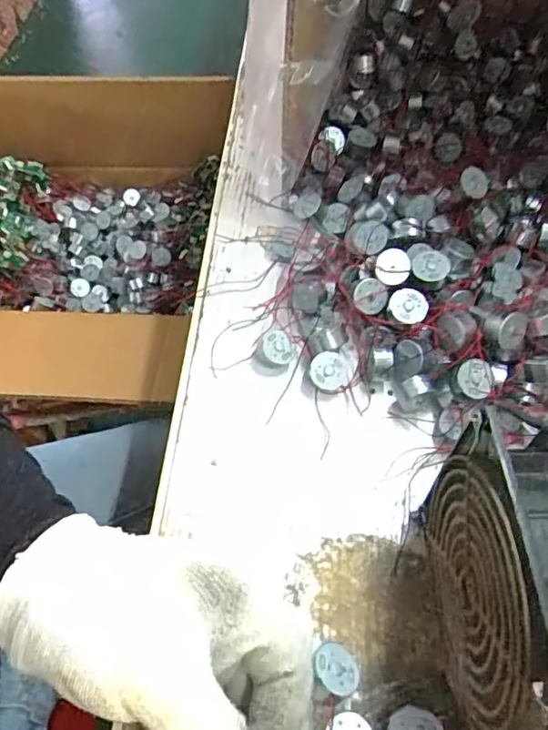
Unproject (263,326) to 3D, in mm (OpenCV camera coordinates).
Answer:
(-7, -27, 387)

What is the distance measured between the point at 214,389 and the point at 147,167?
1.644 feet

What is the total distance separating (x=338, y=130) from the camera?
1.498 feet

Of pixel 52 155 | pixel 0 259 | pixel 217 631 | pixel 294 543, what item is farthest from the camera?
pixel 52 155

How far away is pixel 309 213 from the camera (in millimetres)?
423

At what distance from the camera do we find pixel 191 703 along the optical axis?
182mm

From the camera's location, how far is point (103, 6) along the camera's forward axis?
2.10 m

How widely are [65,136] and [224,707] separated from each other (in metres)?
0.72

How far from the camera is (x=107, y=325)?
60.6cm

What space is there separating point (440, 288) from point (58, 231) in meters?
0.53

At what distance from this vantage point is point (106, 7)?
210.3 cm

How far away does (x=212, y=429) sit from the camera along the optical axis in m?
0.35

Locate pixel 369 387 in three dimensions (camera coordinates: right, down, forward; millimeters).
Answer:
(63, 15, 368)

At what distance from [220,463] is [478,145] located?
34.7cm

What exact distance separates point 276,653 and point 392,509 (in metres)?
0.13

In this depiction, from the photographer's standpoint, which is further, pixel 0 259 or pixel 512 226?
pixel 0 259

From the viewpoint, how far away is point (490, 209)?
39.1 cm

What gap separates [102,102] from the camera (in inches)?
27.17

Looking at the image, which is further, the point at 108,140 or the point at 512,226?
the point at 108,140

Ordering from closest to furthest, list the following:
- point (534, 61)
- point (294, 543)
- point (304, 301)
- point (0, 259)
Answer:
point (294, 543), point (304, 301), point (534, 61), point (0, 259)

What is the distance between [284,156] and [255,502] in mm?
250

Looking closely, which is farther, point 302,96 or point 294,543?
point 302,96

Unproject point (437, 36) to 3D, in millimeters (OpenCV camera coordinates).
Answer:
(142, -286, 487)
